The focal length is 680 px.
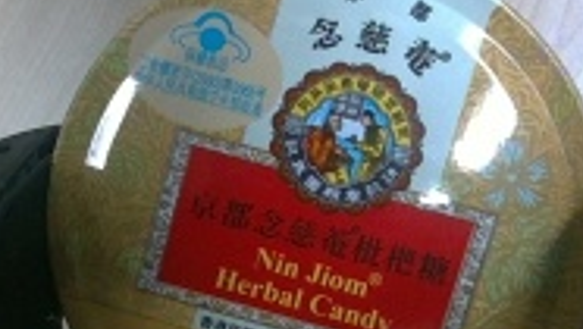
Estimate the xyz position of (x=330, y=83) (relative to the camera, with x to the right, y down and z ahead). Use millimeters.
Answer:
(5, -10, 82)

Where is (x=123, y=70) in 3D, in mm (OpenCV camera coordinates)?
(-21, -11, 82)

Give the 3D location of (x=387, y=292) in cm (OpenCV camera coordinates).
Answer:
(1.2, 1.6, 8.5)

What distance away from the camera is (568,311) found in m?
0.09

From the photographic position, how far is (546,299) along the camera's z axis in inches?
3.40

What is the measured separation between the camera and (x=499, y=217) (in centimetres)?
8.5

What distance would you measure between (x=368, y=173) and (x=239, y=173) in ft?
0.05

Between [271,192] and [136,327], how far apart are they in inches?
0.95

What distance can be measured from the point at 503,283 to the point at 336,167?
0.082 feet

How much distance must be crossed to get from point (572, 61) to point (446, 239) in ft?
0.56

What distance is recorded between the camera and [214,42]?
0.266ft

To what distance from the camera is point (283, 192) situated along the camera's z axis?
0.08 meters

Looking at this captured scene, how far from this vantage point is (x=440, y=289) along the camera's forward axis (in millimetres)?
85

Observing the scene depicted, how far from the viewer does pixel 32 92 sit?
23.5cm

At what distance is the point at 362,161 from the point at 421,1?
0.066ft

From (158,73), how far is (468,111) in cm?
3.8

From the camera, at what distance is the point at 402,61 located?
0.08m

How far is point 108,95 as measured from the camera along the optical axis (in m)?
0.08
